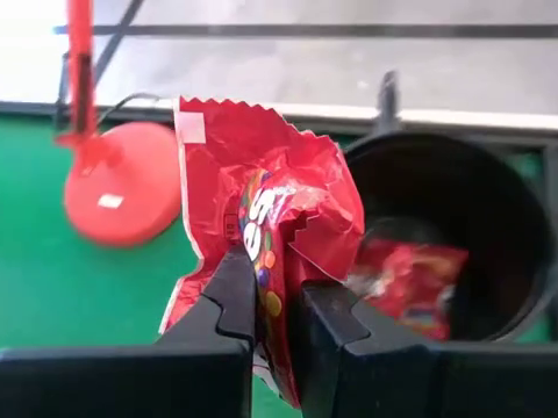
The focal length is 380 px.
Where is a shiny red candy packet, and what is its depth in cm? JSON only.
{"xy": [272, 201], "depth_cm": 9.6}
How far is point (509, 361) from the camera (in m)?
0.035
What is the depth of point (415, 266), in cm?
29.4
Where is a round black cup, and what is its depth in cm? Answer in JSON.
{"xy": [435, 184], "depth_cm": 29.3}
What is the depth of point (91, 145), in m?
0.372
